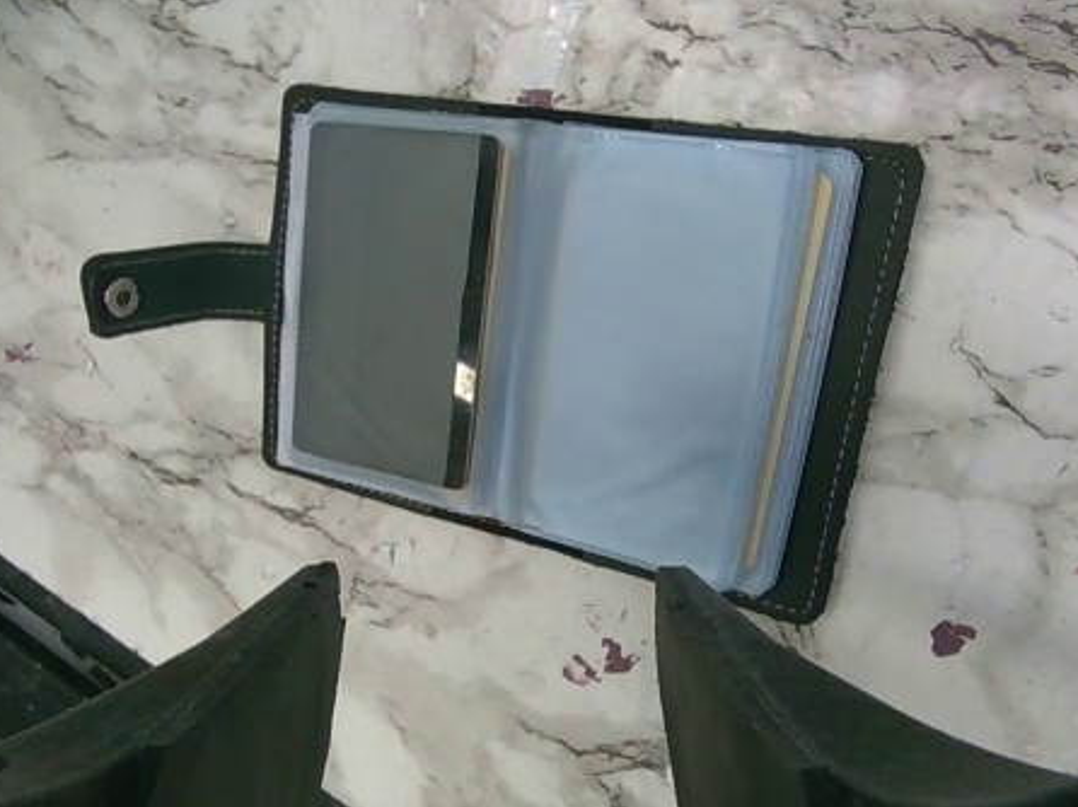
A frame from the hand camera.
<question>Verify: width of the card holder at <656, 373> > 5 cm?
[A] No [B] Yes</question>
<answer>B</answer>
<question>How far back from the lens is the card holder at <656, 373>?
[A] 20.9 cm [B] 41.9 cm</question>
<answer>A</answer>
